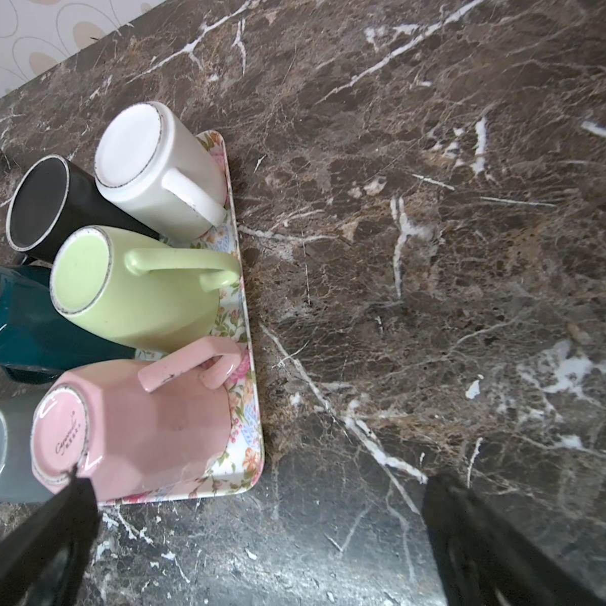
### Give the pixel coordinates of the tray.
[235, 314]

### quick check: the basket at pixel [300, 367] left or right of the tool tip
not in the image

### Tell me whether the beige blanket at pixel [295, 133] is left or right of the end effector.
not in this picture

